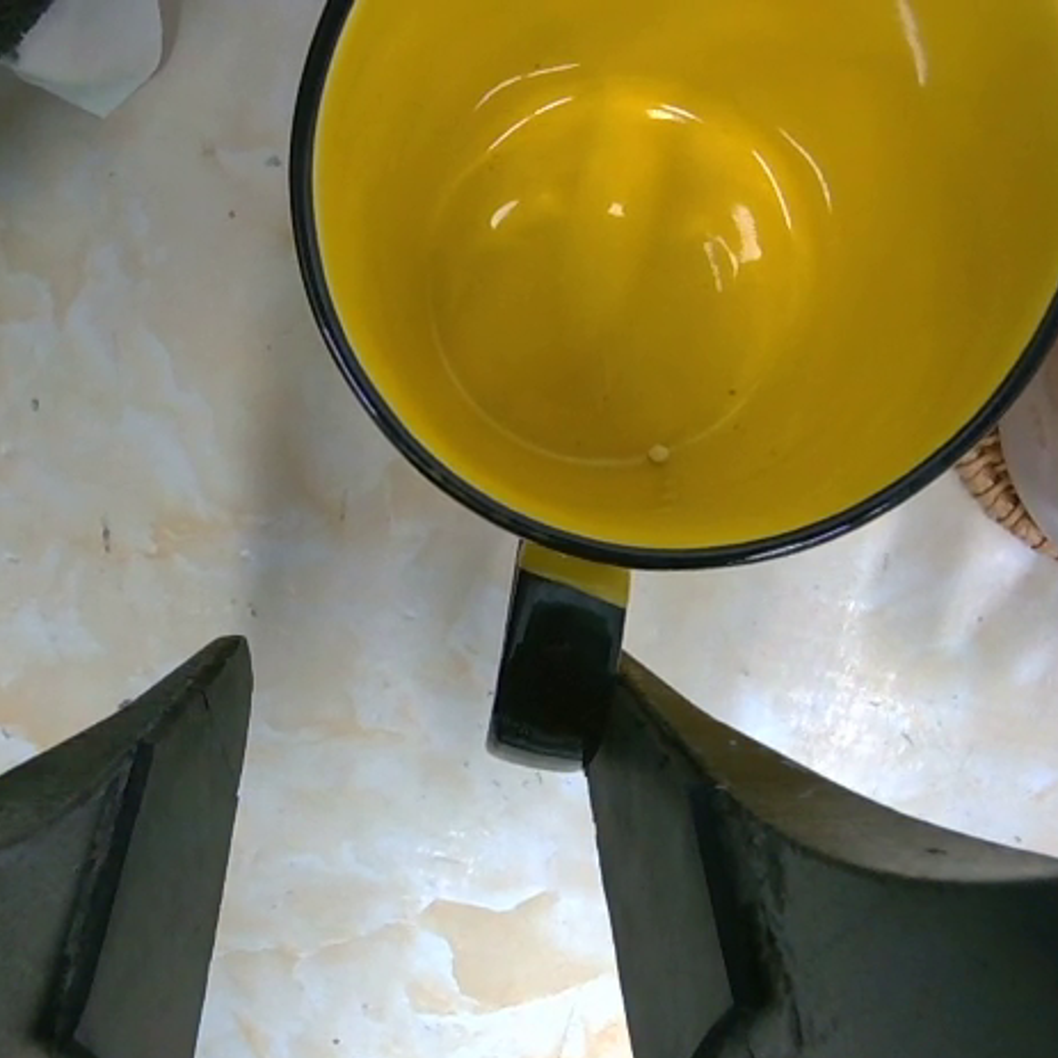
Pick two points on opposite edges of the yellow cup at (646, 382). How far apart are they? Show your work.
Physical size: about 7.4 cm
Edge pixels: (348, 382), (1027, 382)
Apparent size = 1027 - 348 = 679 px
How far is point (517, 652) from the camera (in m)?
0.116
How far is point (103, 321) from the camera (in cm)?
20.0
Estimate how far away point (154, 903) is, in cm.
9.8
